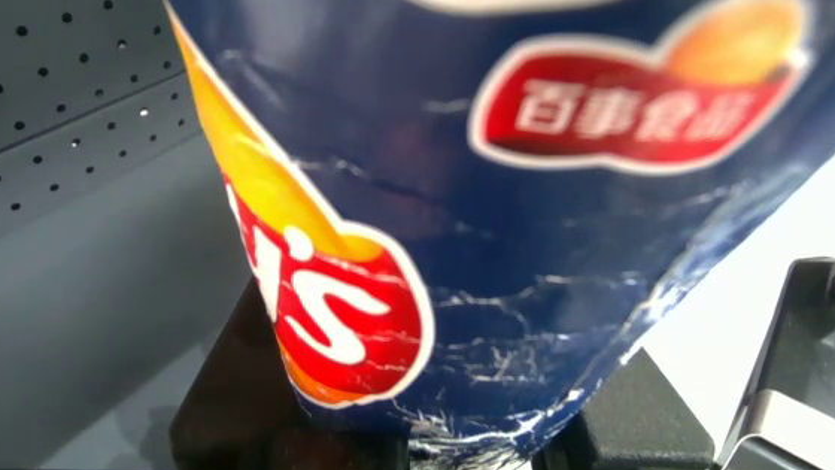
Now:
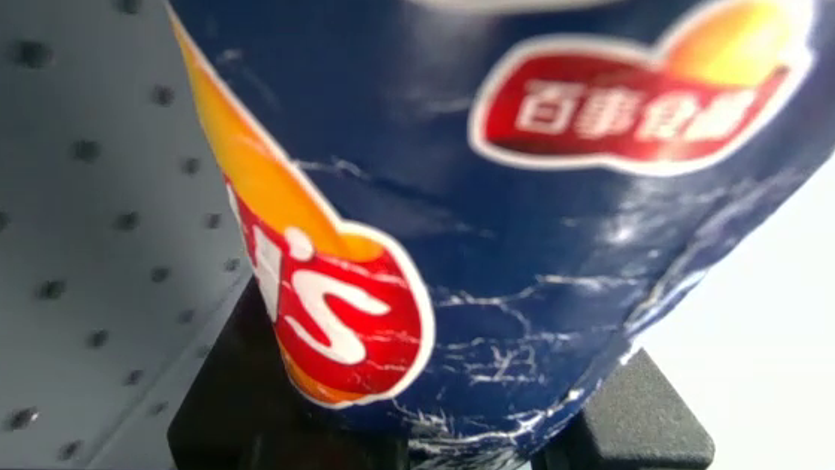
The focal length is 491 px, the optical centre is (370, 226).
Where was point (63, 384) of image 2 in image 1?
[139, 41]
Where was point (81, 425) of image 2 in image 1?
[140, 70]
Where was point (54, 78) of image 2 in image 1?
out of view
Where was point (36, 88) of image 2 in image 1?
out of view
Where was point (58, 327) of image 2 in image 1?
[144, 12]
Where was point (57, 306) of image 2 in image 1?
[146, 2]
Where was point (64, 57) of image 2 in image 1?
out of view
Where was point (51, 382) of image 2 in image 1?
[136, 36]
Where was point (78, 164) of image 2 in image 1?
out of view
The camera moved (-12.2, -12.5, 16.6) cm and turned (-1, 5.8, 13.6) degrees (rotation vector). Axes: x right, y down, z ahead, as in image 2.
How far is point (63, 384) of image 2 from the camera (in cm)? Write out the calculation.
Same point in image 1: (139, 41)
Lens distortion: small
Corrected for the turn = (139, 41) rotated by (1, -5.8, -13.6) degrees = (32, 90)
Disparity in y = 90 - 384 = -294 px
Pixels from centre = 90 - 226 = -136 px
Depth = (focal length * move down - pixels from centre * move ahead) / disparity = (491 * (-12.5) - (-136) * 16.6) / (-294) = (-6137.5 - (-2257.6)) / (-294) = -3879.9 / (-294) = 13.2 cm
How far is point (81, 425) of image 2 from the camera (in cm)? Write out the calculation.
Same point in image 1: (140, 70)
Lens distortion: small
Corrected for the turn = (140, 70) rotated by (1, -5.8, -13.6) degrees = (41, 120)
Disparity in y = 120 - 425 = -305 px
Pixels from centre = 120 - 226 = -106 px
Depth = (focal length * move down - pixels from centre * move ahead) / disparity = (491 * (-12.5) - (-106) * 16.6) / (-305) = (-6137.5 - (-1759.6)) / (-305) = -4377.9 / (-305) = 14.4 cm
